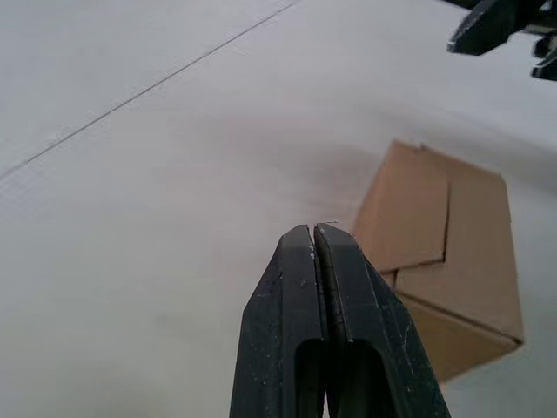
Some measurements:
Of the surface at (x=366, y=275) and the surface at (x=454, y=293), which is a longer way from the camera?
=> That's the surface at (x=454, y=293).
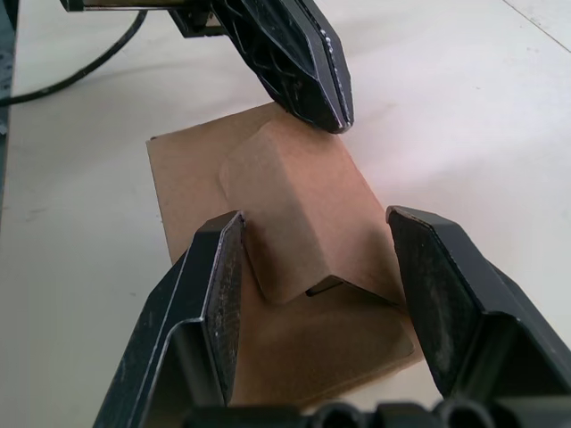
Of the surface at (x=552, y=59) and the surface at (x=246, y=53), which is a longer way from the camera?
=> That's the surface at (x=552, y=59).
